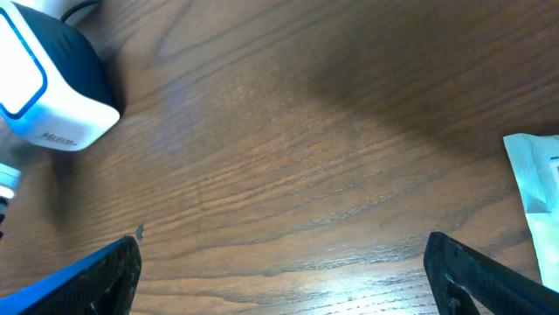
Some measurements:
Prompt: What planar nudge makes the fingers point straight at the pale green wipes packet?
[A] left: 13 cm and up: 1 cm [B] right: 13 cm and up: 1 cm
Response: [B] right: 13 cm and up: 1 cm

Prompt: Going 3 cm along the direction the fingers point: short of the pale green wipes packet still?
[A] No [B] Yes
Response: [B] Yes

